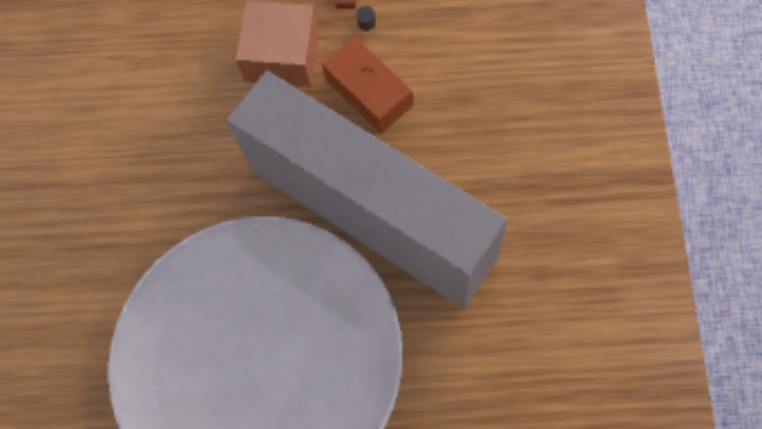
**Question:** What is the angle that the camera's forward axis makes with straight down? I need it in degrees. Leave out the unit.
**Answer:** 19

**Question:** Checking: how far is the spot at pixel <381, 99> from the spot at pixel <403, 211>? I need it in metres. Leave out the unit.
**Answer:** 0.153

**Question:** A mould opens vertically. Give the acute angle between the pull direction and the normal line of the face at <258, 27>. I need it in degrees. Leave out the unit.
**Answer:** 0

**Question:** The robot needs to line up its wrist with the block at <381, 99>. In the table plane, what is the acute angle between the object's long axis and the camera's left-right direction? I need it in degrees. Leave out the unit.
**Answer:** 47

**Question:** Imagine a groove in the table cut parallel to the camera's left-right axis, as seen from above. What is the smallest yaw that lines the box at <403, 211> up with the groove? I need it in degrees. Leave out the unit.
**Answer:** 35

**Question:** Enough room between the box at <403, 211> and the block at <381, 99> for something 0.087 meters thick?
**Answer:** no

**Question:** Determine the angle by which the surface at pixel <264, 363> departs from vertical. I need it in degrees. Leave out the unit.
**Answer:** 90

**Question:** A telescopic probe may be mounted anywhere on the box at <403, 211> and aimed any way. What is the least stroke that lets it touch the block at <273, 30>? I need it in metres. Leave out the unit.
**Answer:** 0.041

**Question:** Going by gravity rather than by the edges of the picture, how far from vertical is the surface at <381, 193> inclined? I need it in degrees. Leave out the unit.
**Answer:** 90

